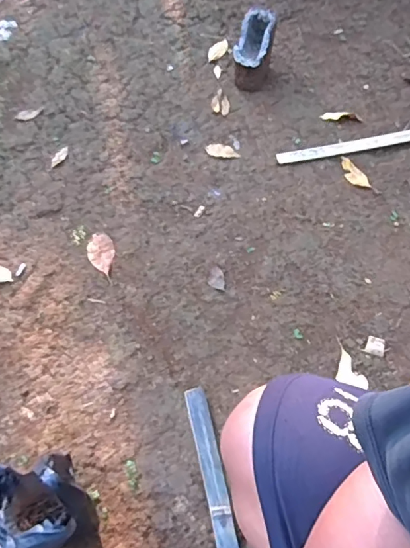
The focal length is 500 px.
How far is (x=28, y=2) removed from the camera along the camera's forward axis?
1.47 metres

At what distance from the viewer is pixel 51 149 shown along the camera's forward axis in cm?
116.7

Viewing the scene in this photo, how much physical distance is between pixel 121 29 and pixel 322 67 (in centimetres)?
55.6

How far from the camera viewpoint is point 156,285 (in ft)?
3.24

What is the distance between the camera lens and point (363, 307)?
0.92 metres

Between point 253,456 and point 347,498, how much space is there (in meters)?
0.11

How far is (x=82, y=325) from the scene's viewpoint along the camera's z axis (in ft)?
3.14

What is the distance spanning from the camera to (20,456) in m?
0.84

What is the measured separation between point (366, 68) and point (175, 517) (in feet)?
3.64

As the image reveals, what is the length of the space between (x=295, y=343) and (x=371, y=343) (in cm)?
13.3

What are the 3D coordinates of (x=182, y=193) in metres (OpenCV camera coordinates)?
(-0.050, -0.177, 1.105)

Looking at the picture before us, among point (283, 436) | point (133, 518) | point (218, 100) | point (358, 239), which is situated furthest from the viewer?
point (218, 100)

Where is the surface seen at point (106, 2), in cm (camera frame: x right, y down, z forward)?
(-27.9, -76.8, 143.8)

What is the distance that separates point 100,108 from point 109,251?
1.354ft

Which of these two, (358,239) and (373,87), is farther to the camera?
(373,87)

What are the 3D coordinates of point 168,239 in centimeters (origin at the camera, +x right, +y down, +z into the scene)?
(-7.5, -7.2, 104.1)

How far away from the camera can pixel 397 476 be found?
287mm

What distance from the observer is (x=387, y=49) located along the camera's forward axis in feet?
4.17

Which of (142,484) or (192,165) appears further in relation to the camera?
(192,165)

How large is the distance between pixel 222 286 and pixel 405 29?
35.74 inches

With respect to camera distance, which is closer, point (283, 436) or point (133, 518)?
point (283, 436)

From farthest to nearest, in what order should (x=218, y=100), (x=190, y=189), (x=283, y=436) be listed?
(x=218, y=100) → (x=190, y=189) → (x=283, y=436)

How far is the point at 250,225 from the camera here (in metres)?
1.04
